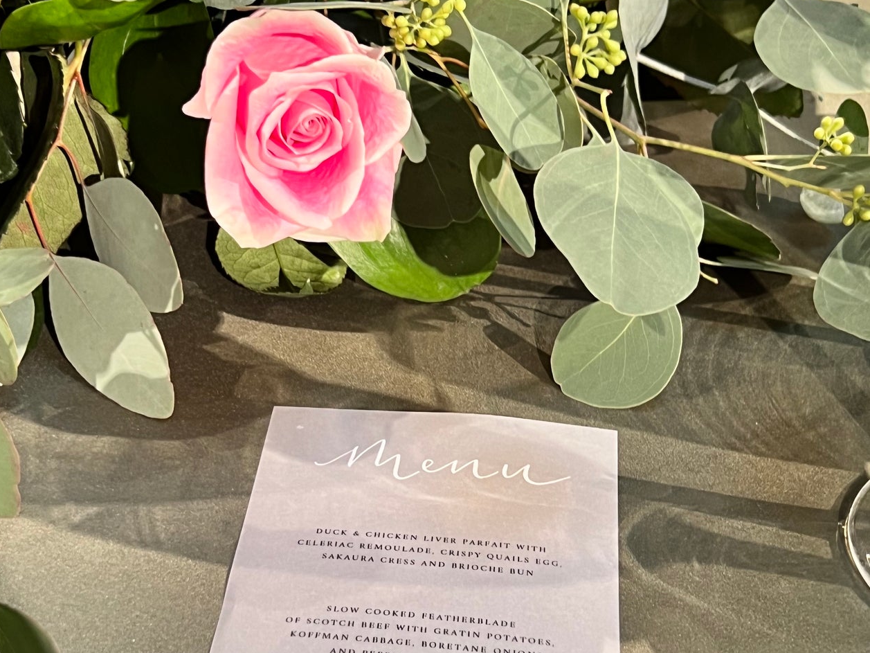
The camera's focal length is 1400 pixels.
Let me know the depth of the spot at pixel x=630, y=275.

About 49.6 centimeters

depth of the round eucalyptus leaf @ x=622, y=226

About 49.8 centimeters

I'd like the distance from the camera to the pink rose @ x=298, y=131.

About 50.9 centimeters

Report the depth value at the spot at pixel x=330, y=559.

About 56.5 centimeters

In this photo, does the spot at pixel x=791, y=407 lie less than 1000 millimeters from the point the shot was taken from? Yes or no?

Yes

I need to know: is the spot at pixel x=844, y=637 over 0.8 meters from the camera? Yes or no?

No

